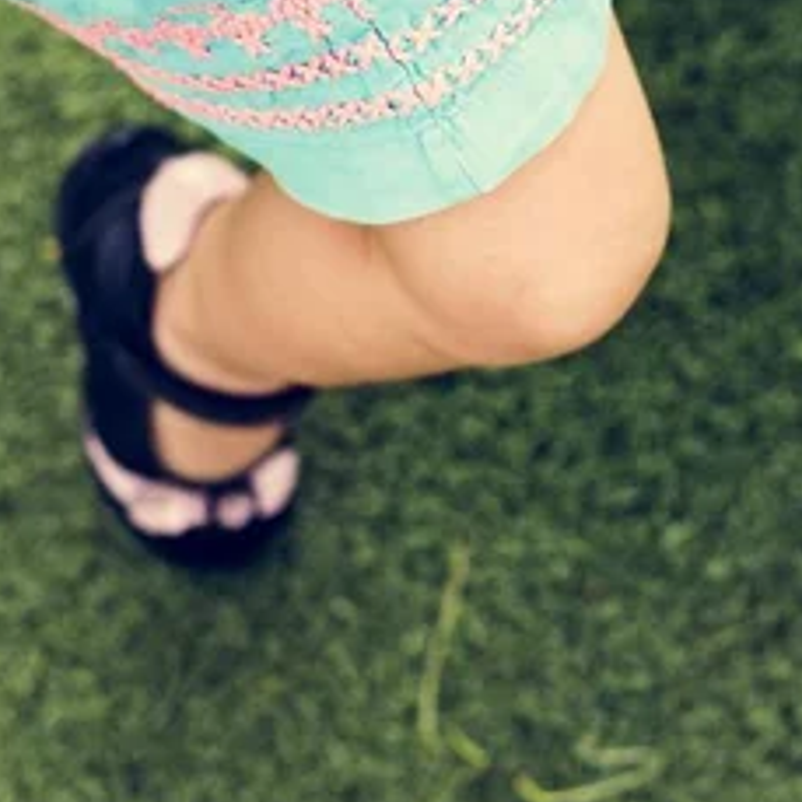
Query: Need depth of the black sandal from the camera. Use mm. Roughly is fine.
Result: 1009
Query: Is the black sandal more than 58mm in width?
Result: Yep
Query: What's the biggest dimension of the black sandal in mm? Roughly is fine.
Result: 145
